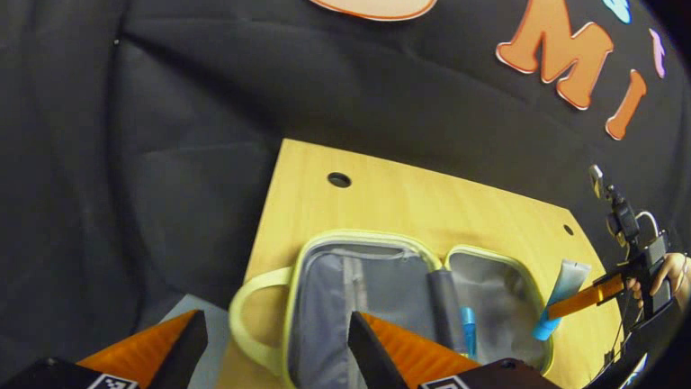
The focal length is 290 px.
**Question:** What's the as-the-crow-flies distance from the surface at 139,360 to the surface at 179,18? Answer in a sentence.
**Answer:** The vector from the surface at 139,360 to the surface at 179,18 has a length of 0.587 m.

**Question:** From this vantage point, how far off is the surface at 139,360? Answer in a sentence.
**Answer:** The range from the camera to the surface at 139,360 is 0.071 m.

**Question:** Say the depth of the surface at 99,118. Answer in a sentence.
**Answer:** The surface at 99,118 lies at roughly 0.389 m from the camera.

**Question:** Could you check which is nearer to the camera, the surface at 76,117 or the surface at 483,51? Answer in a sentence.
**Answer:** In this photo, of the surface at 76,117 and the surface at 483,51, the one closer to the camera is the surface at 76,117.

